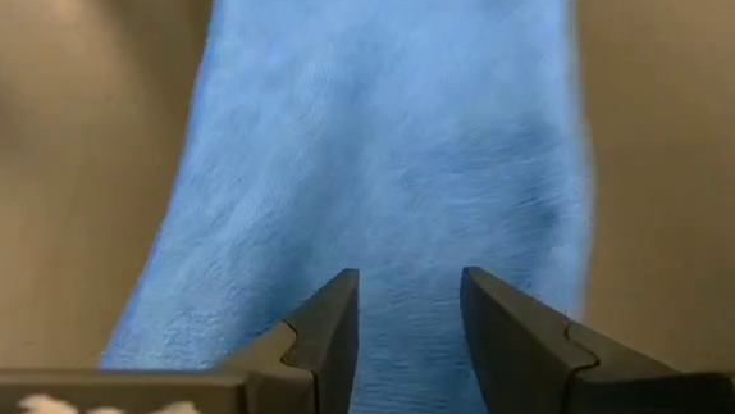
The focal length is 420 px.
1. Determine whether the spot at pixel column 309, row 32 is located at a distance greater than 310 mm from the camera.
no
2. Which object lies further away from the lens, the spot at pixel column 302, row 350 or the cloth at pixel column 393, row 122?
the cloth at pixel column 393, row 122
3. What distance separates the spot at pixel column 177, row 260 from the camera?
133 mm
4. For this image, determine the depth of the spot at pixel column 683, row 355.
107 mm
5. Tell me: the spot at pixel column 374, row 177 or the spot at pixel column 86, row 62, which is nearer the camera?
the spot at pixel column 374, row 177
